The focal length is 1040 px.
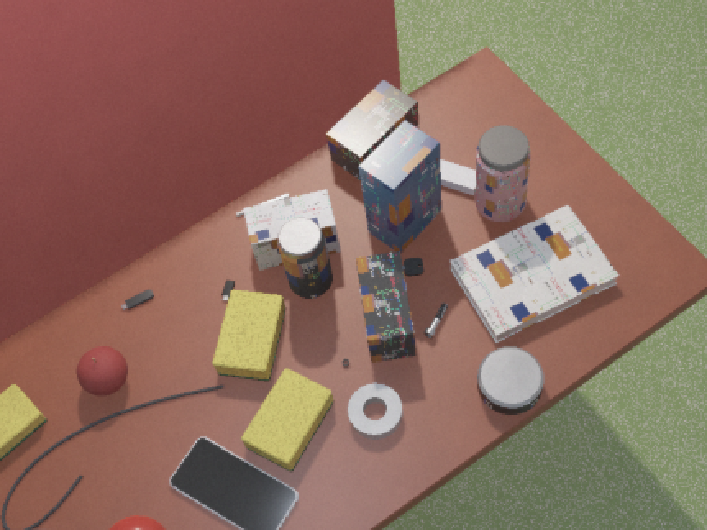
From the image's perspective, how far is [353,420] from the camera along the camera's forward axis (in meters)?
1.349

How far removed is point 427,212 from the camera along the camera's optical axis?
1.473 meters

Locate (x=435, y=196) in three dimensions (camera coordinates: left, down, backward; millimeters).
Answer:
(-116, -97, -1462)

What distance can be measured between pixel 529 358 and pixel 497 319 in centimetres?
7.4

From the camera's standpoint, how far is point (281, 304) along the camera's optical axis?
1423 mm

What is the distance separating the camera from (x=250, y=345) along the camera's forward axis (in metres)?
1.394

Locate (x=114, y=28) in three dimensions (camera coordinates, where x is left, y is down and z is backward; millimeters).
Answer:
(360, -355, -1559)

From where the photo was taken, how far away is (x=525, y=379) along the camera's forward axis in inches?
52.66

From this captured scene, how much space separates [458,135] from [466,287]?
0.270 meters

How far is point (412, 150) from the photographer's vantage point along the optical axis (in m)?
1.364

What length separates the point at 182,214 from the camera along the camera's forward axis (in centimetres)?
200.2

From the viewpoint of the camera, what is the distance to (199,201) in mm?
2002

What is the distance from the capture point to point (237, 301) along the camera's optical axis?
1429 millimetres

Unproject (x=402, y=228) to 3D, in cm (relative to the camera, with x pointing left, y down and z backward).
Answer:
(-6.8, -5.0, -143.5)
